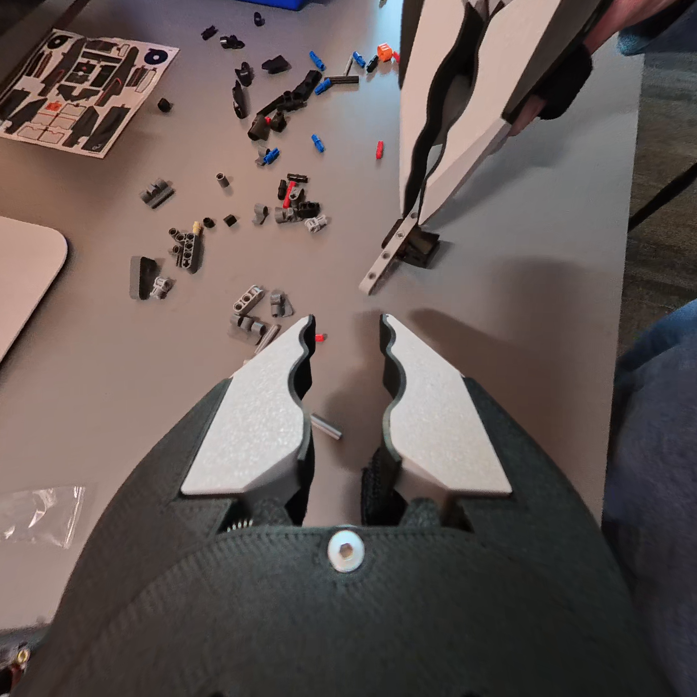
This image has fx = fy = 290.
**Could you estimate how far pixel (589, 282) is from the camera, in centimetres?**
About 19.3 cm from the camera.

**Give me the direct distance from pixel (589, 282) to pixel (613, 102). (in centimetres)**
They're about 16.9 cm apart.

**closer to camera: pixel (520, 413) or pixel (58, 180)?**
Pretty sure it's pixel (520, 413).

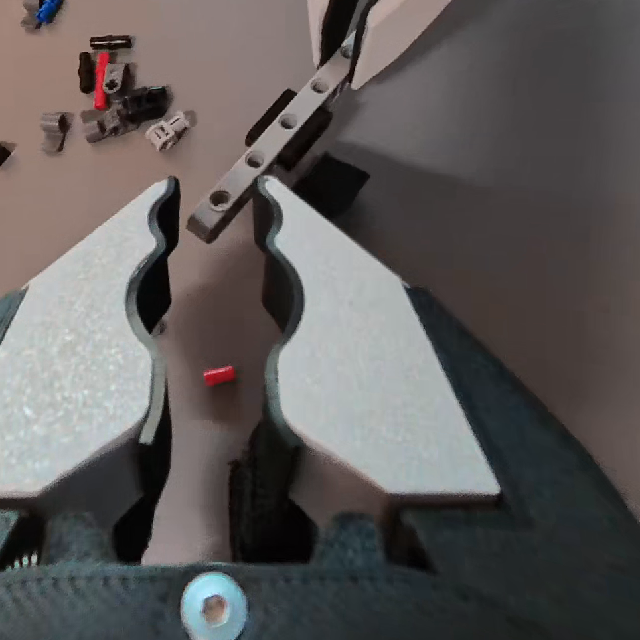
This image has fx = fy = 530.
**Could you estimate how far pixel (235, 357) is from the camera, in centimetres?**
About 17.9 cm from the camera.

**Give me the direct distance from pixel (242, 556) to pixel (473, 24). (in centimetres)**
They're about 19.7 cm apart.

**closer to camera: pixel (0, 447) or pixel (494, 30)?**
Pretty sure it's pixel (0, 447).

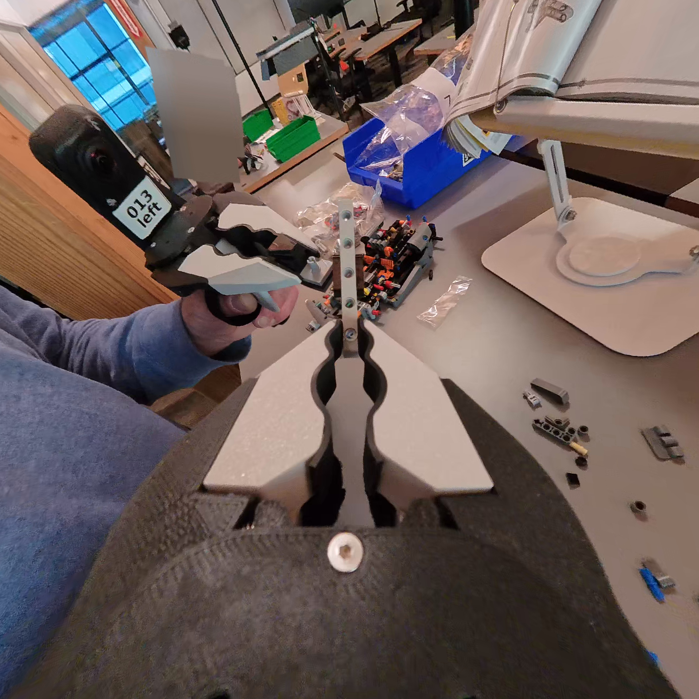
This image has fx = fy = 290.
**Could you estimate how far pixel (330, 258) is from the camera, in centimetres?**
About 54.5 cm from the camera.

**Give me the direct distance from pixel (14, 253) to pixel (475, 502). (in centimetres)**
They're about 77.8 cm apart.

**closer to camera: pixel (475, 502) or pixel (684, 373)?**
Pretty sure it's pixel (475, 502).

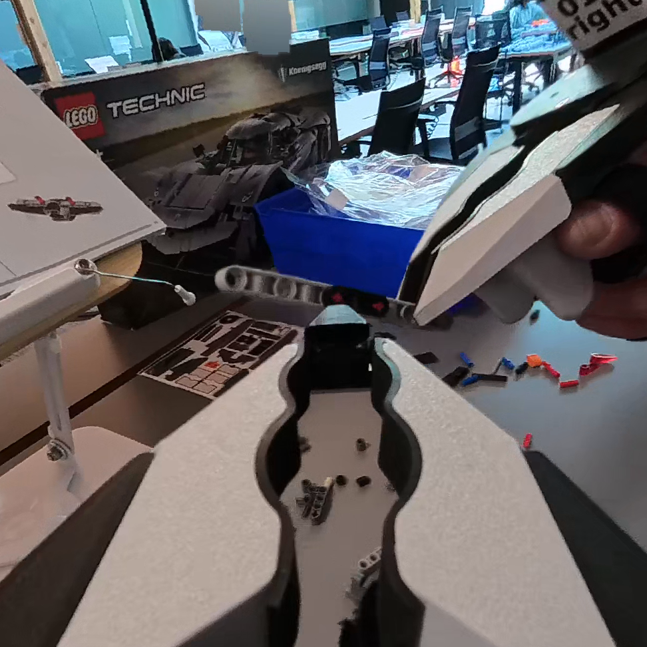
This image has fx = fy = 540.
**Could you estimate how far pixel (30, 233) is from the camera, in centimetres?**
About 35.9 cm from the camera.

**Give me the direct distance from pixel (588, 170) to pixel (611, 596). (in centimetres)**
They're about 15.6 cm apart.

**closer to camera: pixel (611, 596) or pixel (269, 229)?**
Pretty sure it's pixel (611, 596).

